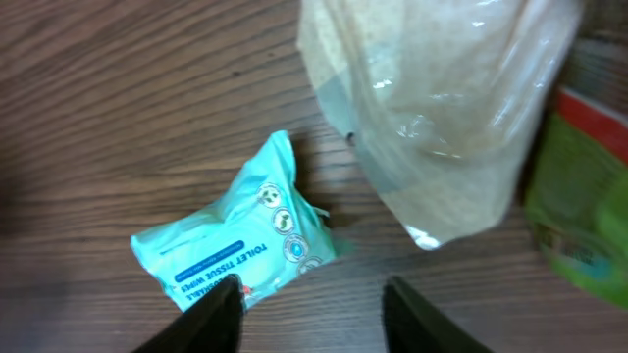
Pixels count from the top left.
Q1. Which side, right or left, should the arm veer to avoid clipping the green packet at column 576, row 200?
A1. left

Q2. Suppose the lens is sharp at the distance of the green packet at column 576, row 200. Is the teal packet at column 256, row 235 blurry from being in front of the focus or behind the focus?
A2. behind the focus

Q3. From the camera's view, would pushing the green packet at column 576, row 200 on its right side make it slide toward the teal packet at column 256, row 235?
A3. yes

